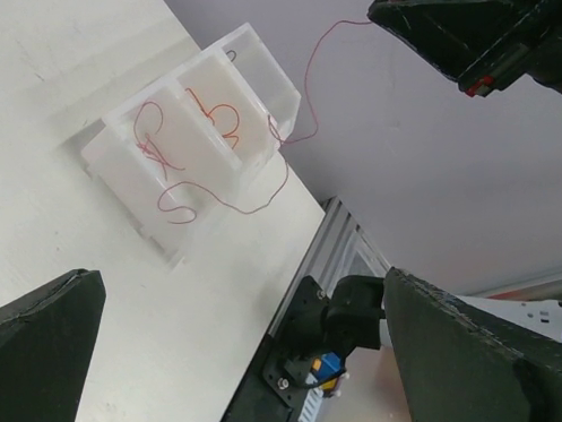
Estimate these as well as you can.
> How much distance separates the camera from the point at (x=291, y=335)?
(A) 0.308m
(B) 0.665m
(B)
> distance the point at (x=391, y=381) and the point at (x=337, y=365)
(A) 0.191m
(B) 0.293m
(C) 0.124m
(D) 0.081m
(A)
> camera to the point at (x=391, y=381) distance pls
(A) 0.833m
(B) 0.172m
(C) 0.379m
(A)
> Quick one: the point at (x=340, y=291) nearer the lens than the point at (x=119, y=276)?
(A) Yes
(B) No
(B)
> What's the z-distance of the point at (x=60, y=258) from the camera?
(A) 0.470m
(B) 0.964m
(C) 0.112m
(D) 0.229m
(A)
> farther from camera: the point at (x=60, y=19) than the point at (x=337, y=365)?
(A) Yes
(B) No
(B)
